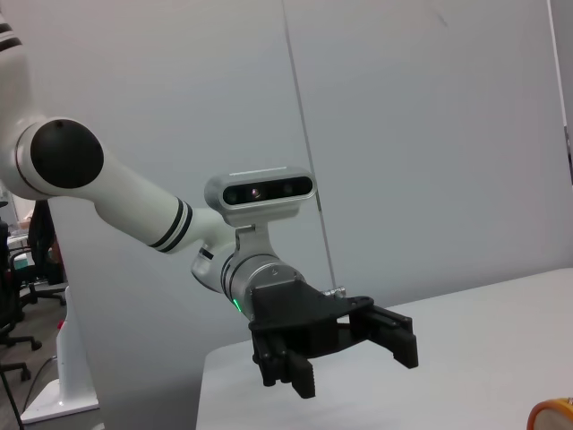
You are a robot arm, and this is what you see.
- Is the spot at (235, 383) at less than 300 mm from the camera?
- No.
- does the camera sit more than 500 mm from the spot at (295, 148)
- Yes.
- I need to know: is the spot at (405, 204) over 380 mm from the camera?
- Yes.
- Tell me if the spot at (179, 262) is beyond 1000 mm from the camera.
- No.
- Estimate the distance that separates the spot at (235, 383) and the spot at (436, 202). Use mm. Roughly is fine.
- 438 mm.
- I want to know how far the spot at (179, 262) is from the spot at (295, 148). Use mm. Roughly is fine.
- 256 mm.
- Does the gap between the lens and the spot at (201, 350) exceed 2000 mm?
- No.
